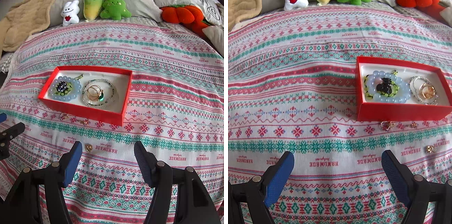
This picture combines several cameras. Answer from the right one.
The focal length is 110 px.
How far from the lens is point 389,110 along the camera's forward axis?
160 mm

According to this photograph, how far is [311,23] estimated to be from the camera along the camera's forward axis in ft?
0.97

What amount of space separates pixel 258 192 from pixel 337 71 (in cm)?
22.0

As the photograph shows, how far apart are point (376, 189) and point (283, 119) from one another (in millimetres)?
169

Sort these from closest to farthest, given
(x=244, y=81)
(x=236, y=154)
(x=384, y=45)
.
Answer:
(x=236, y=154)
(x=244, y=81)
(x=384, y=45)

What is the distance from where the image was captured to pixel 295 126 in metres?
0.18

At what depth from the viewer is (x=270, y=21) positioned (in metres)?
0.29

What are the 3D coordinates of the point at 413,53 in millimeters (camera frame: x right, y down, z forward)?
(194, -156, 264)

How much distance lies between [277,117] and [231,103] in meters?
0.12

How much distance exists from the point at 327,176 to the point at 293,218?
0.08 m

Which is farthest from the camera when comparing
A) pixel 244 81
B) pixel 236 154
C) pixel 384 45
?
pixel 384 45

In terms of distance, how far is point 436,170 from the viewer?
0.485ft

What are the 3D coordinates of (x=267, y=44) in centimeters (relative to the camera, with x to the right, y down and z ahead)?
(-20.4, -19.2, 27.6)

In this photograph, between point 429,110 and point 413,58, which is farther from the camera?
point 413,58

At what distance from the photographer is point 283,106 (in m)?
0.18

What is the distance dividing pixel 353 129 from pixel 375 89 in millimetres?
67

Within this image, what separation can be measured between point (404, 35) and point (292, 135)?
15.36 inches

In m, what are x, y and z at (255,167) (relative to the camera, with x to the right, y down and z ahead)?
(-0.128, 0.083, 0.145)

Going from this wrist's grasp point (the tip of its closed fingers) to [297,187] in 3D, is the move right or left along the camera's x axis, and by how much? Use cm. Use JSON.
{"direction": "left", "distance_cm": 5.4}

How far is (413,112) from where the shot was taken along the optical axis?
16.2 cm

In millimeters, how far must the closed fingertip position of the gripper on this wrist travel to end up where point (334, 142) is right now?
39

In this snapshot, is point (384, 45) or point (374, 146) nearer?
point (374, 146)

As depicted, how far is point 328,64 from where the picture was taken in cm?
22.6

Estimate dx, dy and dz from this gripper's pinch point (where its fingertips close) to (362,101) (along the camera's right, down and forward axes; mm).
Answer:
(29, -51, 21)

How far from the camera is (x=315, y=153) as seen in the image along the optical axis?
16.4cm

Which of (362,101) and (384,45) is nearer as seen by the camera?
(362,101)

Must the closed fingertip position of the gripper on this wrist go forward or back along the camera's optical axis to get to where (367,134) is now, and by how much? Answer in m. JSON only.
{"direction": "forward", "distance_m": 0.050}
